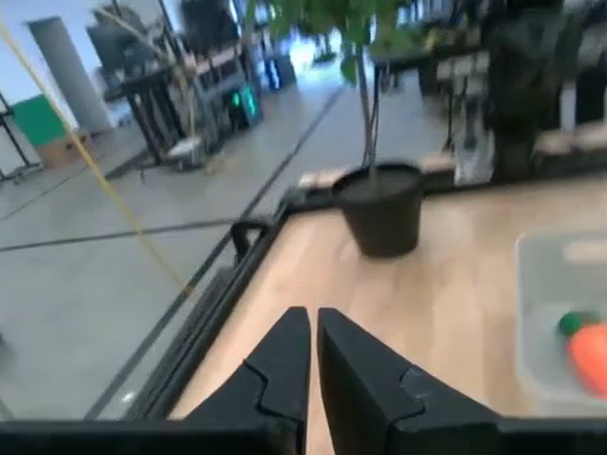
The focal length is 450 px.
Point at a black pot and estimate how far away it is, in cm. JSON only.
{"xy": [379, 206], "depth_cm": 53.1}
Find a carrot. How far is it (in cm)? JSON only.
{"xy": [604, 357], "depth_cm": 32.5}
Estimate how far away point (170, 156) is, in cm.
440.5
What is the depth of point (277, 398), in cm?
6.3
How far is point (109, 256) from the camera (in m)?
3.153
